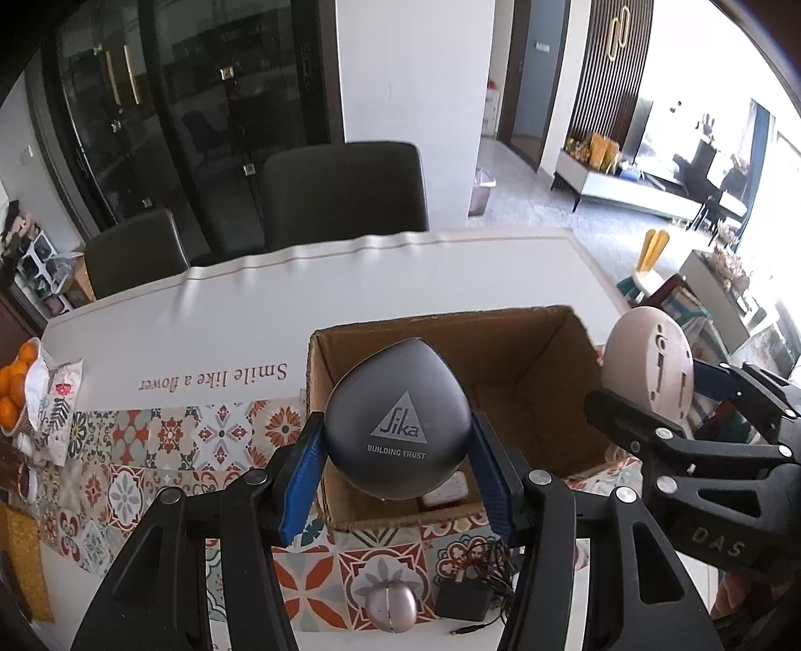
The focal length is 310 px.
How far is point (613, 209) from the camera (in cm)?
206.6
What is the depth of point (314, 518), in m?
0.283
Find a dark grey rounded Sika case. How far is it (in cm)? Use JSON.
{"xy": [398, 418], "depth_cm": 9.7}
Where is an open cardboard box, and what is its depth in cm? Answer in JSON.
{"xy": [526, 350], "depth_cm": 29.6}
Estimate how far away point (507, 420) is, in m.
0.334
